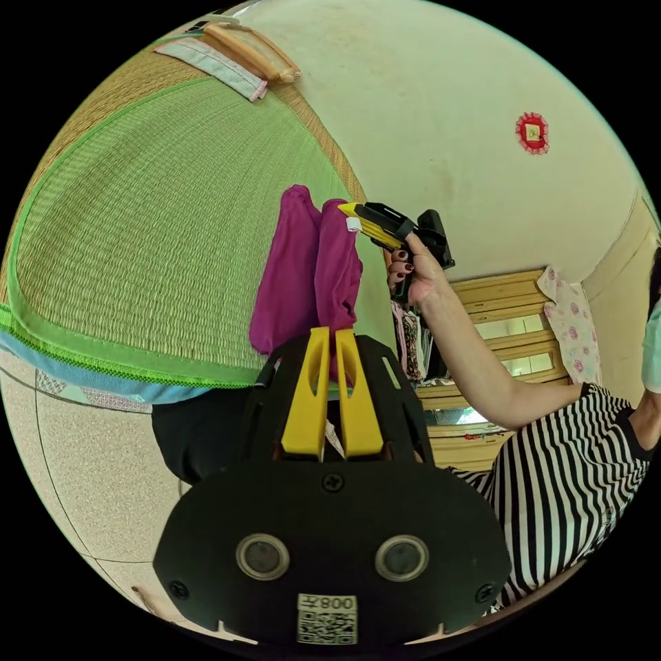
the point at (449,402) depth (from camera) ... 2.02 metres
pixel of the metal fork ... Not in view
wooden cabinet (x, y) ... (502,323)
